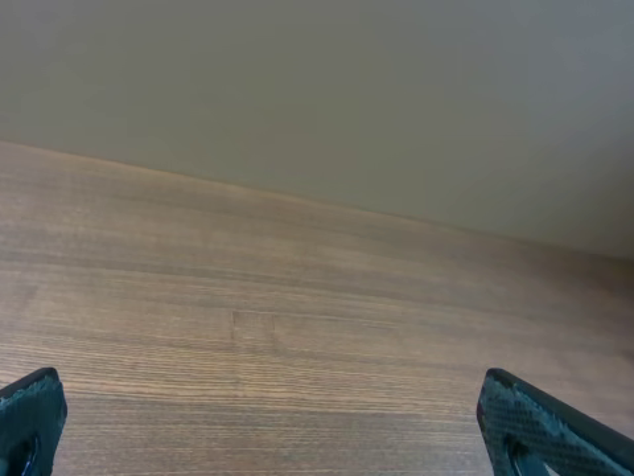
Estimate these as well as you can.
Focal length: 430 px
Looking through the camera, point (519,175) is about 0.71 meters away.
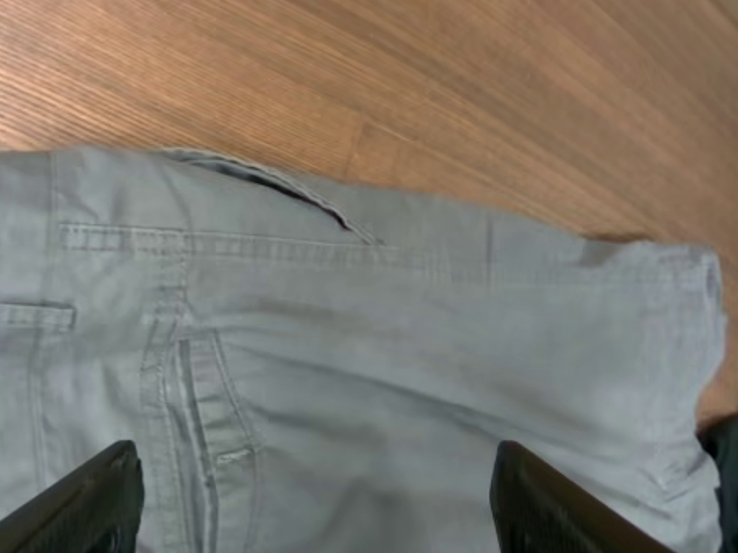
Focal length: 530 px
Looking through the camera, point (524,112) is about 0.38 meters away.
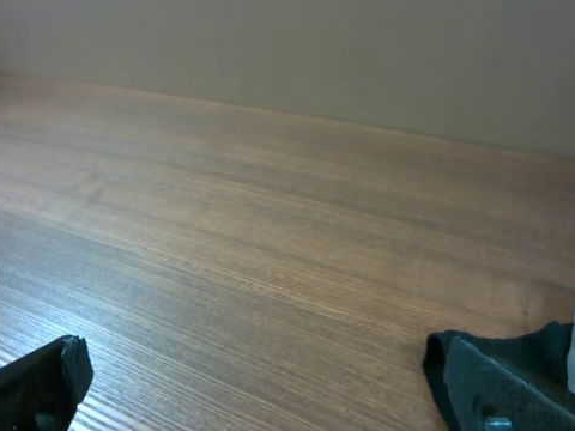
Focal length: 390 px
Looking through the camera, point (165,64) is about 0.67 meters away.
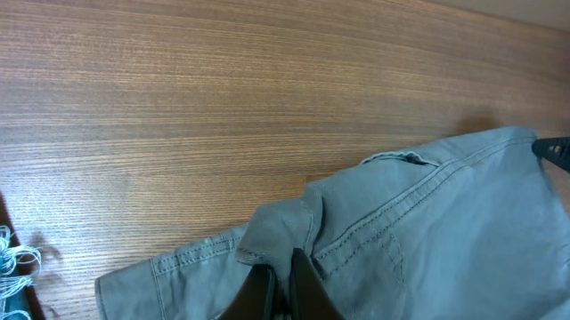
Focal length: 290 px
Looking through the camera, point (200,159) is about 0.27 meters away.
